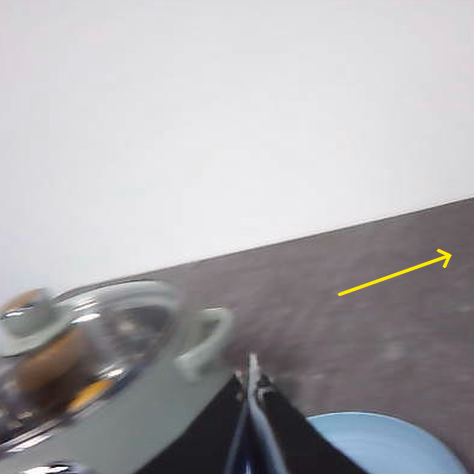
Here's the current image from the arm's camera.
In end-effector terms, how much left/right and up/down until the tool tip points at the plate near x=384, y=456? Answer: 97 millimetres to the right, 186 millimetres down
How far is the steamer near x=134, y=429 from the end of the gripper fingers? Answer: approximately 261 millimetres
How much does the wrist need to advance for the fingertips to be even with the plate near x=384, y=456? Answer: approximately 202 millimetres
